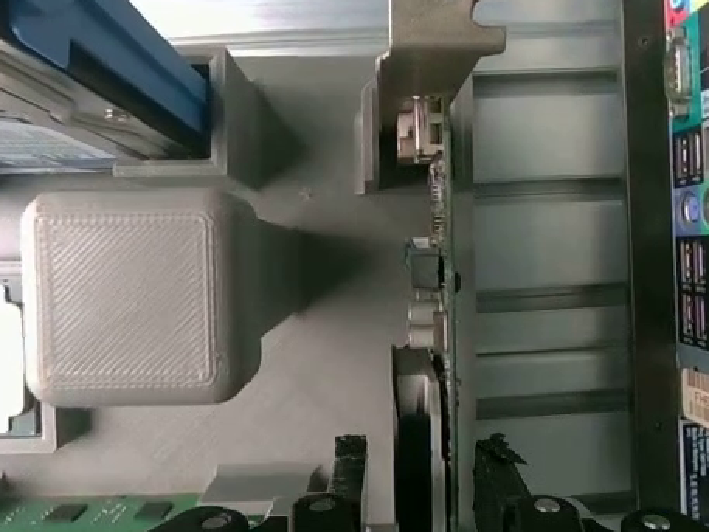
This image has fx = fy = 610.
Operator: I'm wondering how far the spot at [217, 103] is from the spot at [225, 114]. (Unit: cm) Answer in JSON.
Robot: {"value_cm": 0.4}
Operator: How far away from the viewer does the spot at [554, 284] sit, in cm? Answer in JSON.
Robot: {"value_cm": 22.3}
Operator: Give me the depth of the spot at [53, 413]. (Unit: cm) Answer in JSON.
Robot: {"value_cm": 21.0}
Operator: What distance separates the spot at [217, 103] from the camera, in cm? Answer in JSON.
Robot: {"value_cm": 18.1}
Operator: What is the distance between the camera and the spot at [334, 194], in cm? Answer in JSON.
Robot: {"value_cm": 22.1}
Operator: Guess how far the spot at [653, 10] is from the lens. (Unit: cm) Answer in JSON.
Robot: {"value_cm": 20.1}
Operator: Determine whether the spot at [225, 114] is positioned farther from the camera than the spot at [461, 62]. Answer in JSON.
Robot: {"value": true}
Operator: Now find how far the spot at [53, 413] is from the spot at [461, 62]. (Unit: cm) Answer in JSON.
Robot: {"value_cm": 18.0}
